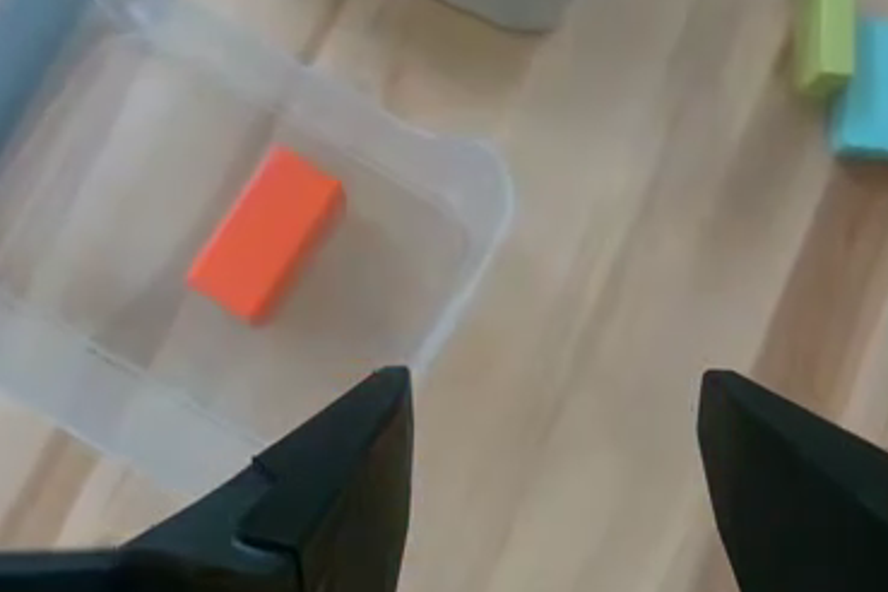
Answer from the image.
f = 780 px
### Which side of the yellow-green bar is its far side from the gripper, left or right, as the camera sees it?
right

### Which side of the image is free of the red-orange block at pixel (289,205), right or left?
right

### If this image had been mistakenly mirrored left-to-right, on which side of the yellow-green bar would the red-orange block at pixel (289,205) appear, left or right?
right

